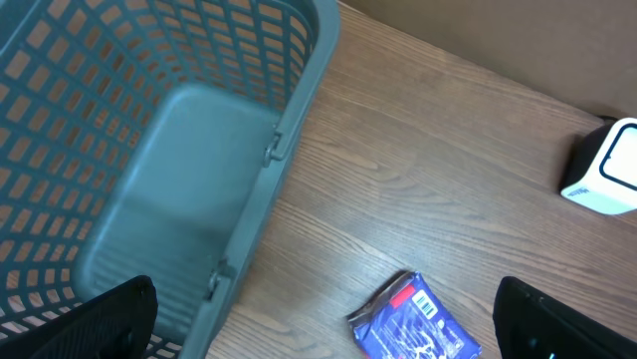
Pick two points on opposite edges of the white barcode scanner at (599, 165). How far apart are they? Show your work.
Physical span ~ 12.9 cm
Edge pixels: (599, 129), (599, 211)
Span in pixels = 211 - 129 = 82 px
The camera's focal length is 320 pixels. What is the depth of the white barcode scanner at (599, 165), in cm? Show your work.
Distance from the camera = focal length * physical span / span in pixels = 320 * 12.9 / 82 = 50.3 cm
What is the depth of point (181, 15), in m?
0.37
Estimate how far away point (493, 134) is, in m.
0.55
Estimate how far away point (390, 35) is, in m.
0.59
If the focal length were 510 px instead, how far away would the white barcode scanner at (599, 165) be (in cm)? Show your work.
Distance from the camera = focal length * physical span / span in pixels = 510 * 12.9 / 82 = 80.2 cm
